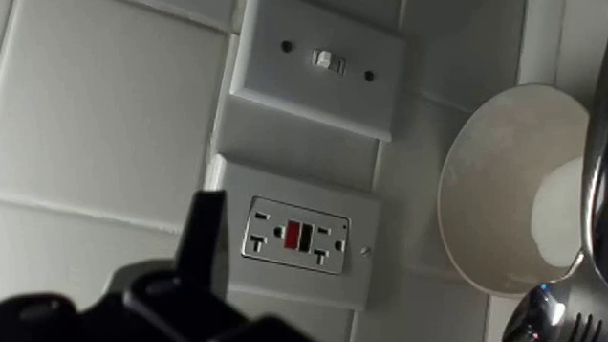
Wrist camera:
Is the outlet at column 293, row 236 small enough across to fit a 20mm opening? No.
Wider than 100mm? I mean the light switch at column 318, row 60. No.
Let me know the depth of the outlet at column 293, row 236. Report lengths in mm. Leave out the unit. 396
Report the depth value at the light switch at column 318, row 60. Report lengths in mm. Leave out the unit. 408
